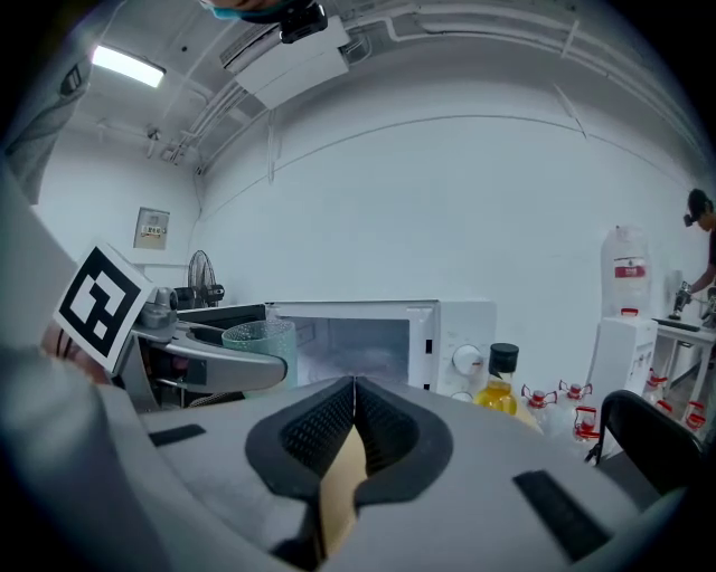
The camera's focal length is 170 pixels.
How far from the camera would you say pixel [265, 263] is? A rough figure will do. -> 123 cm
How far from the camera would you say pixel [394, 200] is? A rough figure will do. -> 88 cm
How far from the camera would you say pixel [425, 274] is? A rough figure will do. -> 84 cm
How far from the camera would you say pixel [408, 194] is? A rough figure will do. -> 85 cm
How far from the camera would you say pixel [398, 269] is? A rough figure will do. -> 89 cm
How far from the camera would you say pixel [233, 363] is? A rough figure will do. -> 10 cm
